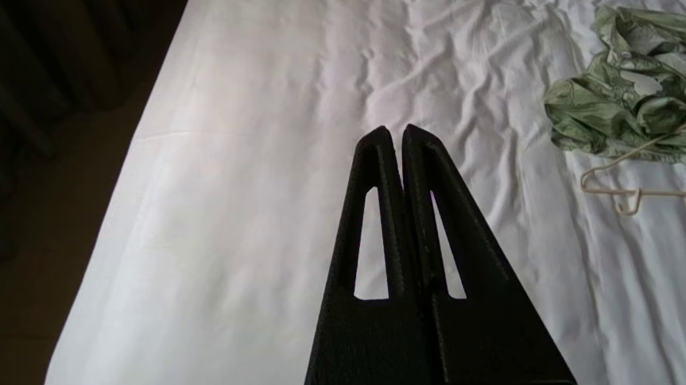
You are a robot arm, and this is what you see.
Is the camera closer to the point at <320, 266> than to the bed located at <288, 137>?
yes
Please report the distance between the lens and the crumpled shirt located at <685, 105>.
22.8 inches
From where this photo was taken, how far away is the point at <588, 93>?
23.7 inches
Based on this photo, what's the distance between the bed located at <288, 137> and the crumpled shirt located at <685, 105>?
18.6 inches
